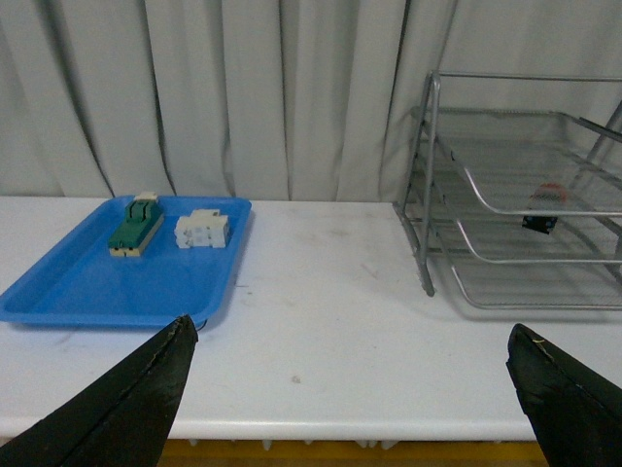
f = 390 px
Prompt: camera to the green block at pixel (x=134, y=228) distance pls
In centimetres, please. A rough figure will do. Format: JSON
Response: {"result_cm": 61}

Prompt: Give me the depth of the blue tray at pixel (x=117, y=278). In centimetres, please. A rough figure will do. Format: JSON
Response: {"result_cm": 54}

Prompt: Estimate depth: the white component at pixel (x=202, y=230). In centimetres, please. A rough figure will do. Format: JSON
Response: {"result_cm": 60}

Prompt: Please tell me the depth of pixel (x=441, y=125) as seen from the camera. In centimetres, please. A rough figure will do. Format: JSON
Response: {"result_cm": 66}

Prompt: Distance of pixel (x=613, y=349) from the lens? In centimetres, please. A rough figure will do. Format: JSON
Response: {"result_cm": 45}

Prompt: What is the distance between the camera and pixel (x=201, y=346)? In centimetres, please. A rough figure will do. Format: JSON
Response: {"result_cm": 44}

